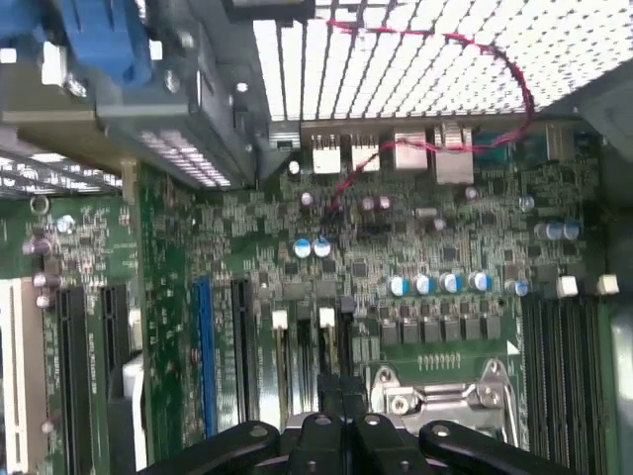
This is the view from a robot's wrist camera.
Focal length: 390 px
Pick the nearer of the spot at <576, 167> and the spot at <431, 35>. The spot at <431, 35>
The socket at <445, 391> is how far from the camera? 19 cm
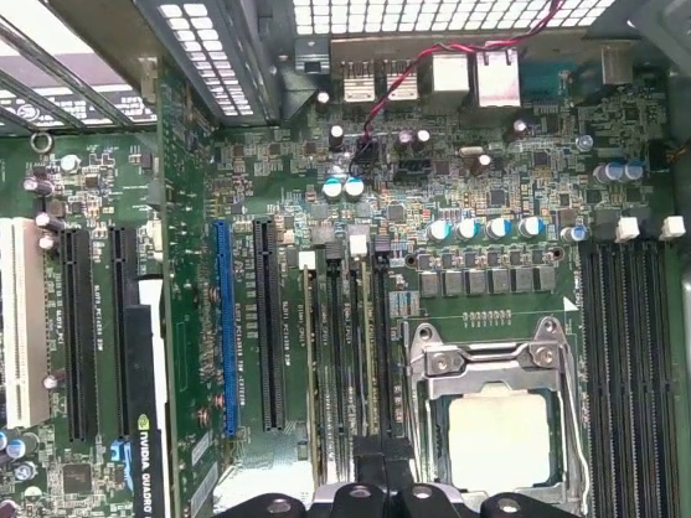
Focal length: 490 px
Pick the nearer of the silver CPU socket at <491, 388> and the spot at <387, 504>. The spot at <387, 504>
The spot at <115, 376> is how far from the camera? 21 cm
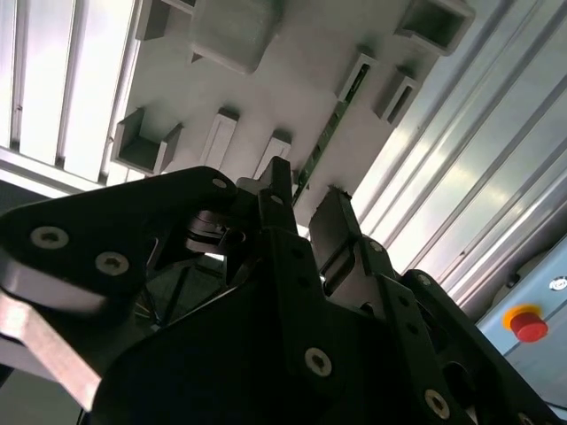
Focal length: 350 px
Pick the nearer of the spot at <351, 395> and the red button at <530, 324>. The spot at <351, 395>
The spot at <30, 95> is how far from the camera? 29 cm
